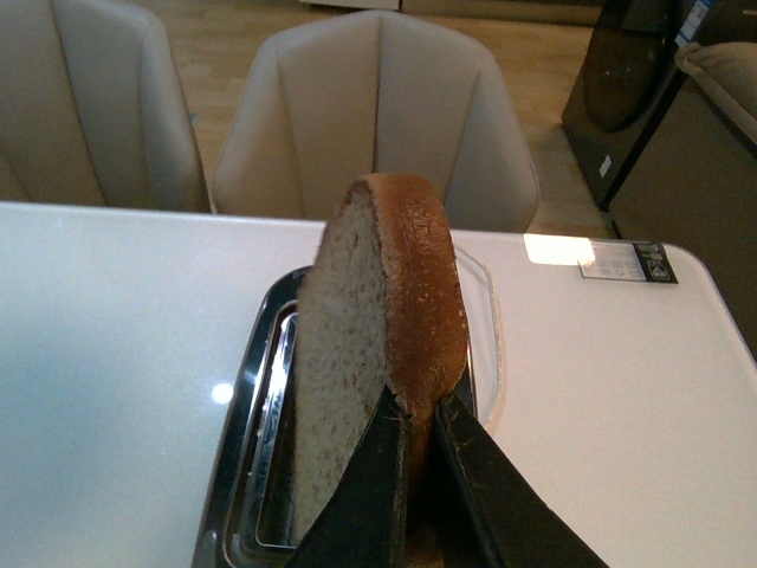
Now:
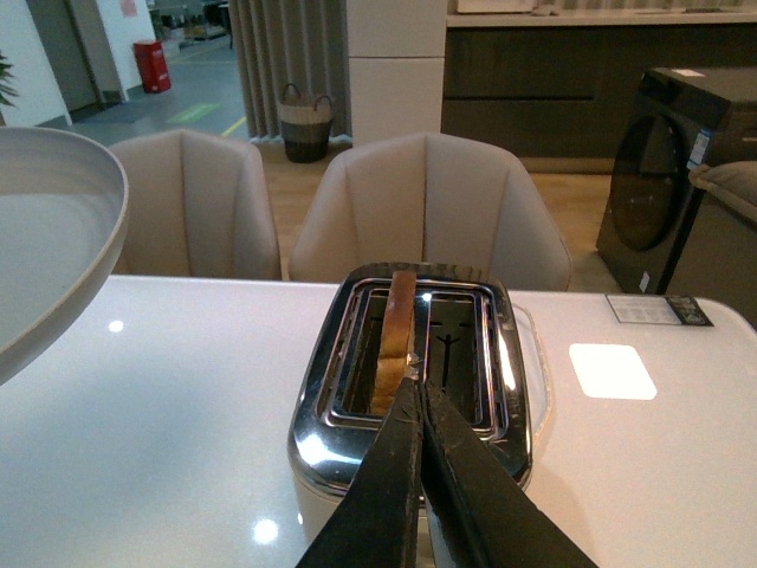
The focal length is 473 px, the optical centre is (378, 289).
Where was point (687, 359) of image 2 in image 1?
[646, 325]
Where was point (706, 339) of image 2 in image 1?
[669, 299]
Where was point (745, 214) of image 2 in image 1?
[725, 110]
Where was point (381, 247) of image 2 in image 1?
[324, 161]
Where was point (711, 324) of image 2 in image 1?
[675, 281]
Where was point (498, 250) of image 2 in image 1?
[460, 169]
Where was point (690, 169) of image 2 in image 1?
[678, 46]
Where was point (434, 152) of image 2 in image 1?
[390, 41]
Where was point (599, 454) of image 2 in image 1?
[545, 448]
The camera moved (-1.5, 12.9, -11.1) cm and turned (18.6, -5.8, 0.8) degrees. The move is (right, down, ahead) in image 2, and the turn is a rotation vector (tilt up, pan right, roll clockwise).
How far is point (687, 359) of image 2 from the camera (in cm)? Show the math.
In image 1: (646, 325)
Lens distortion: small
With the camera's turn undone = (646, 325) rotated by (-18.6, 5.8, -0.8) degrees = (742, 493)
Parallax in y = 493 - 359 = 134 px
Pixels from centre = 493 - 289 = 204 px
Depth = (focal length × move down - pixels from centre × move ahead) / parallax = (473 × 12.9 - 204 × (-11.1)) / 134 = (6101.7 - (-2264.4)) / 134 = 8366.1 / 134 = 62.4 cm
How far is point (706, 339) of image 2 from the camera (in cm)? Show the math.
In image 1: (669, 299)
Lens distortion: small
With the camera's turn undone = (669, 299) rotated by (-18.6, 5.8, -0.8) degrees = (763, 461)
Parallax in y = 461 - 339 = 122 px
Pixels from centre = 461 - 289 = 172 px
Depth = (focal length × move down - pixels from centre × move ahead) / parallax = (473 × 12.9 - 172 × (-11.1)) / 122 = (6101.7 - (-1909.2)) / 122 = 8010.9 / 122 = 65.7 cm
